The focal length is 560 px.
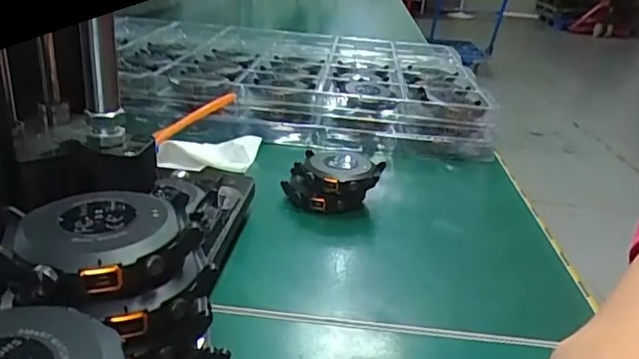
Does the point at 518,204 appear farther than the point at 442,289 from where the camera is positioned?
Yes

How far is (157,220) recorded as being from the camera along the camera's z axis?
0.557 feet

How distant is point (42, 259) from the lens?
146 millimetres

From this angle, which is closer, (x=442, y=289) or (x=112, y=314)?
(x=112, y=314)

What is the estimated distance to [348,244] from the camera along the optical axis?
32.4 centimetres

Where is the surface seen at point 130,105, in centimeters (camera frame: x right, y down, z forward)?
(-16.2, -6.3, 47.5)

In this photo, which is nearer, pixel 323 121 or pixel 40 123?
pixel 40 123

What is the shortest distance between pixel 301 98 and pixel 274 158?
5.6 cm

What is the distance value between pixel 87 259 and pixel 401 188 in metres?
0.337

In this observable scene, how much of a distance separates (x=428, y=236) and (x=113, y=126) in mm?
193

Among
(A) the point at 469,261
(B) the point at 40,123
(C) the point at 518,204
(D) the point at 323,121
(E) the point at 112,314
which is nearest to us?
(E) the point at 112,314

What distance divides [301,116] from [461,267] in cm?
20.1

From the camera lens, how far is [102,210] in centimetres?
16.9

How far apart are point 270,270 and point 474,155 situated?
224 mm

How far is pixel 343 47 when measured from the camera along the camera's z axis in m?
0.682

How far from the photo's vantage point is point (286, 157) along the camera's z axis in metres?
0.457

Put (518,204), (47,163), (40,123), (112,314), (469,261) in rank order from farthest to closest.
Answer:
(518,204), (469,261), (40,123), (47,163), (112,314)

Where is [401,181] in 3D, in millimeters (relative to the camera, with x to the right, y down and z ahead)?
(67, 2, 460)

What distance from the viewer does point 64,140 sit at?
0.270 meters

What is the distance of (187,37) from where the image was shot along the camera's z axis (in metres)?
0.702

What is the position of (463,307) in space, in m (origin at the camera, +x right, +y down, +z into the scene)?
(0.073, 0.066, 0.284)

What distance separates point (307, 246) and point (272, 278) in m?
0.028

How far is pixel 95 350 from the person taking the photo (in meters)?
0.117
